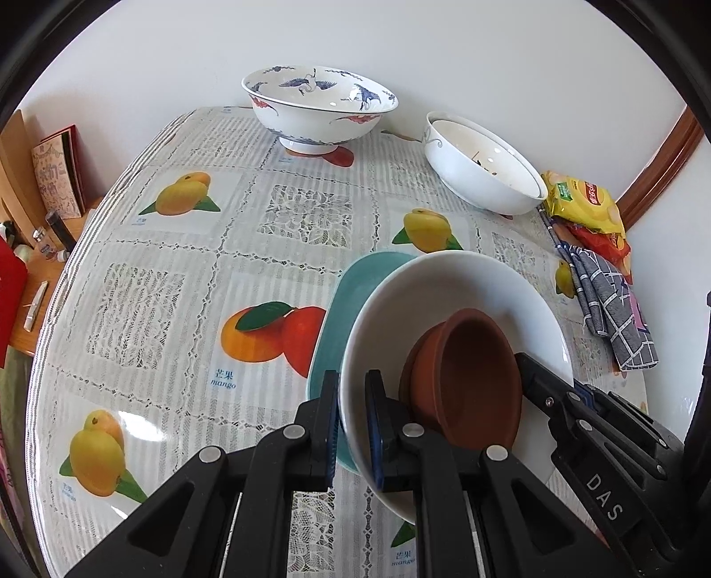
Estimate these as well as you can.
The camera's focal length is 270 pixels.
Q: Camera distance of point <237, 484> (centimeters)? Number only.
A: 6.1
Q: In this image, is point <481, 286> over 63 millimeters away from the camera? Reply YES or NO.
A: YES
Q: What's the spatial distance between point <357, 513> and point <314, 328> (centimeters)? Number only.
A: 12.9
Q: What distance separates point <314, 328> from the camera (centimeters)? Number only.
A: 18.9
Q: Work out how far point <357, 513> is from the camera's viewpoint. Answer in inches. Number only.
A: 5.4
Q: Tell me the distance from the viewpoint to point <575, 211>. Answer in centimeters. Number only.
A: 32.6
